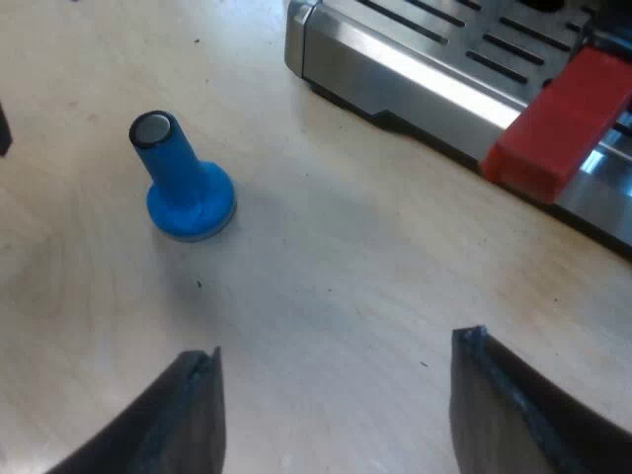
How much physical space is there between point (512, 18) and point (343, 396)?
0.724ft

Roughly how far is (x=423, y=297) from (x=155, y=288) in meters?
0.148

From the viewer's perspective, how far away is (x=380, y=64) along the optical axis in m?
0.332

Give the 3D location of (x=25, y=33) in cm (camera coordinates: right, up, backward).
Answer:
(-22.5, 16.2, -45.7)

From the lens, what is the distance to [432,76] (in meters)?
0.320

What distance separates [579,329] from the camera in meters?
0.301

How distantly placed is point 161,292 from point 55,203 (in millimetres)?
99

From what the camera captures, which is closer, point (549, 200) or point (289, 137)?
point (549, 200)

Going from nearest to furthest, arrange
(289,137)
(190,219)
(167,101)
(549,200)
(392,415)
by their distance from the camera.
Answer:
(549,200) → (392,415) → (190,219) → (289,137) → (167,101)

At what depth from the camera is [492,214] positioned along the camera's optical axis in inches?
13.31

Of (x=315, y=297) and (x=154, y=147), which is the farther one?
(x=315, y=297)

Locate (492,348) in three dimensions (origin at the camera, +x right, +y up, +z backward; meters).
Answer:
(0.031, -0.018, -0.111)

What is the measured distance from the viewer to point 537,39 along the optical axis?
321 mm

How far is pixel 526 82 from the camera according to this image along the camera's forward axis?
0.309m

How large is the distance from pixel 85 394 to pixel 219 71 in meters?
0.227

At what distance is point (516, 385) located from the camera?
3.81 inches

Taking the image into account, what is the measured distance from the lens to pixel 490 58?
0.318 metres
